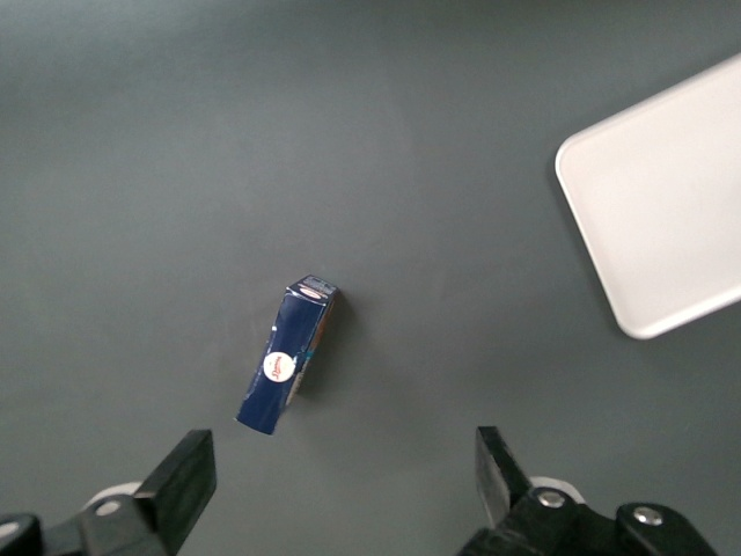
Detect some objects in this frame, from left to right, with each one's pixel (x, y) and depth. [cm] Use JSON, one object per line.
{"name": "dark blue box", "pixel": [298, 327], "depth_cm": 45.5}
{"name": "white tray", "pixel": [652, 190], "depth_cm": 54.0}

